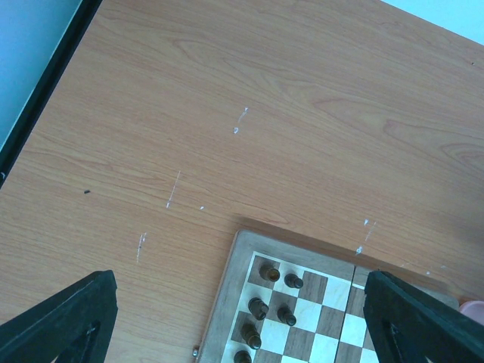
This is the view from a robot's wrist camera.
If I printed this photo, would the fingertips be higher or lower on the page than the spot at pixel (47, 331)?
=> higher
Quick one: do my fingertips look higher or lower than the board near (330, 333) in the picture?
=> higher
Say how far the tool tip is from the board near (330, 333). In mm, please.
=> 284 mm
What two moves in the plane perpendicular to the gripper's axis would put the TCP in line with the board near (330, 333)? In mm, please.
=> right 99 mm, then down 217 mm
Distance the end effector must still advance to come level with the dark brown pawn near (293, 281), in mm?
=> 171 mm
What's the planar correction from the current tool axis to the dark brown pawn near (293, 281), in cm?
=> right 5.6 cm, then down 15.7 cm
